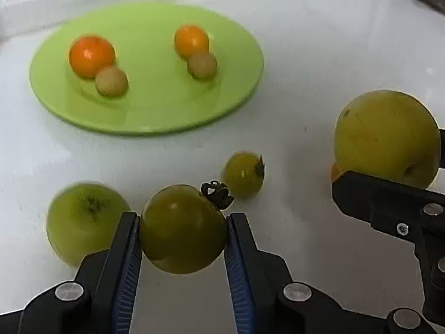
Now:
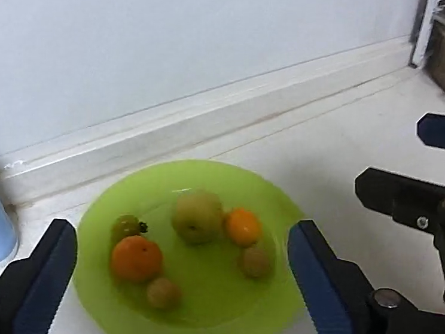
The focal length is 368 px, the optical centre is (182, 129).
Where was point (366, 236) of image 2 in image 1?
[321, 72]
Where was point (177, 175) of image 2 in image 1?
[142, 12]
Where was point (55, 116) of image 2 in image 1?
out of view
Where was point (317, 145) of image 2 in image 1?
[280, 10]
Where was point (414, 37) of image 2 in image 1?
out of view
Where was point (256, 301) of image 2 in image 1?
[202, 97]
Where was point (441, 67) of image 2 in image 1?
out of view
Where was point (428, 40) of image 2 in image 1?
out of view
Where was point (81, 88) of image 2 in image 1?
out of view
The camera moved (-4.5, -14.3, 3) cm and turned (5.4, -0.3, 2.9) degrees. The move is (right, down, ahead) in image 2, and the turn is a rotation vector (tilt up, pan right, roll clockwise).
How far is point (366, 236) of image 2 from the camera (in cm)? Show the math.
Match in image 1: (321, 72)
Lens distortion: too large to triangulate
Depth by eye ≈ 33.4 cm
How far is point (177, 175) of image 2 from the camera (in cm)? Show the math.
Match in image 1: (142, 12)
Lens distortion: too large to triangulate
Depth by eye ≈ 39.1 cm
